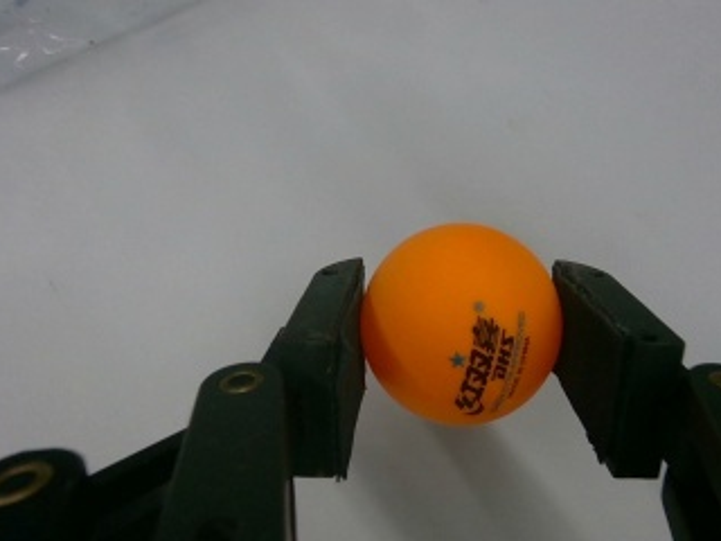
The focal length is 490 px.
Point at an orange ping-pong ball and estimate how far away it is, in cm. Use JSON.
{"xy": [460, 323], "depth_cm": 6.8}
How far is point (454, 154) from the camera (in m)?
0.17
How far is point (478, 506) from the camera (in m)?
0.13
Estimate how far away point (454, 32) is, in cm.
19.5
